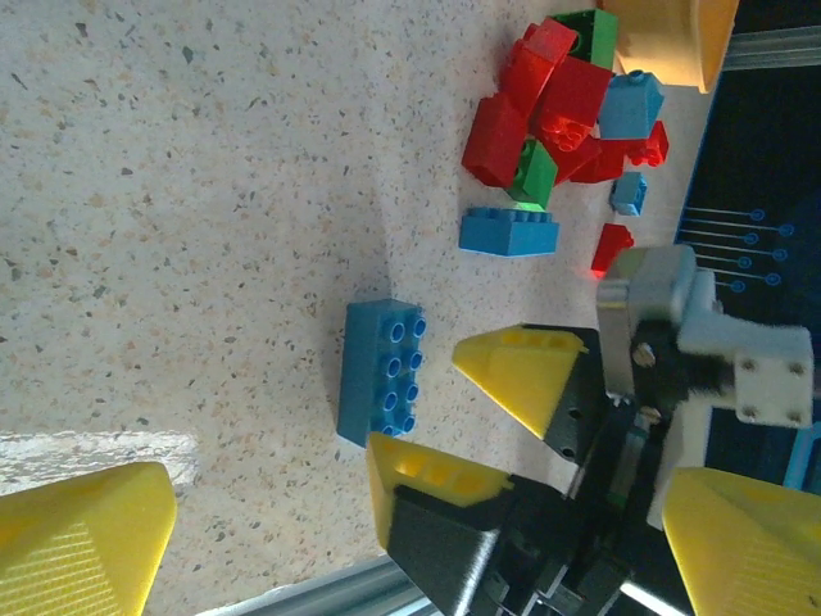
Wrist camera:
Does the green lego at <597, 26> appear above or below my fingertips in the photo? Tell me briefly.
In the photo, the green lego at <597, 26> is above the fingertips.
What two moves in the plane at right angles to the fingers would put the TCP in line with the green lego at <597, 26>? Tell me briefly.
Approximately 0.104 meters right and 0.088 meters up.
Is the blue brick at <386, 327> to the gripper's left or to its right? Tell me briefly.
Should be left.
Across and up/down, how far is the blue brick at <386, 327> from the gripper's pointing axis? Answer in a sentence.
Shift 0.014 meters left and 0.032 meters down.
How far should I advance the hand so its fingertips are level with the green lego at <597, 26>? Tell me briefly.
Approx. 0.271 meters.
